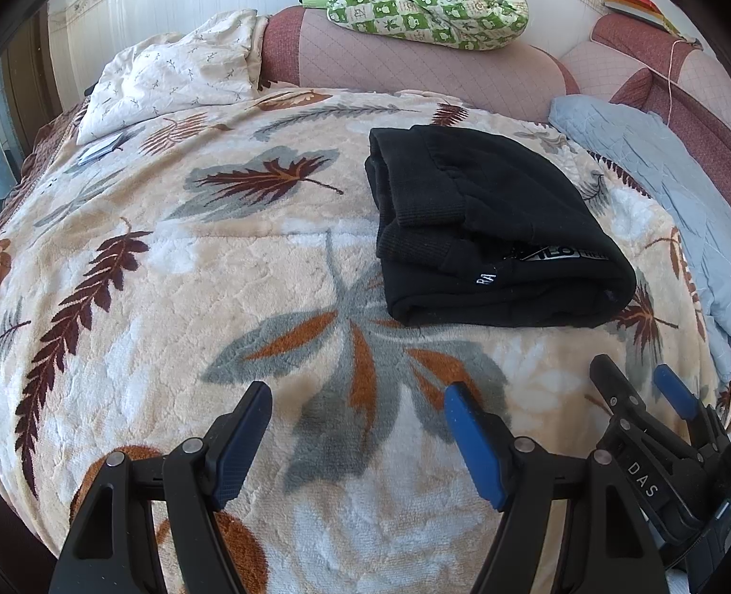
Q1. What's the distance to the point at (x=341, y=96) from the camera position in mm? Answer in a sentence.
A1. The camera is 406mm from the point at (x=341, y=96).

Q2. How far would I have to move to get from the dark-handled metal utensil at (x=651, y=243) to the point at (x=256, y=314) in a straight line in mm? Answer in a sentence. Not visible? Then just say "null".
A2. null

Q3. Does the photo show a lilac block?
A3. no

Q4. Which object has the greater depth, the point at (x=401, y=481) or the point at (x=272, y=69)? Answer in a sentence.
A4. The farther one is the point at (x=272, y=69).

